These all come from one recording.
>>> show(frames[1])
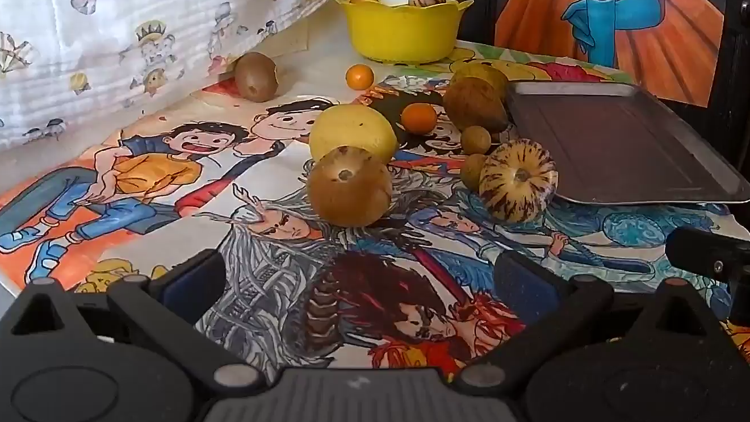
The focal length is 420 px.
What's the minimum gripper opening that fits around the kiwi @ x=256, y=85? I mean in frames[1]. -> I'd say 0.050 m.
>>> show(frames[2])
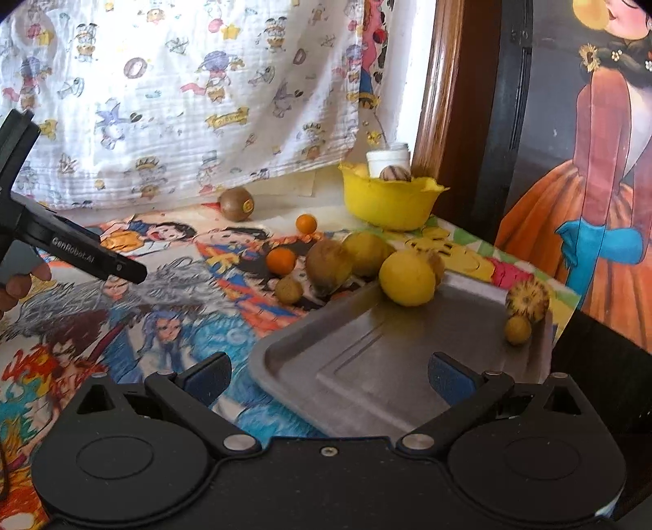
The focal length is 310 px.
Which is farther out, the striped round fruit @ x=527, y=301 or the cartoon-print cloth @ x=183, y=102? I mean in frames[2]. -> I think the cartoon-print cloth.
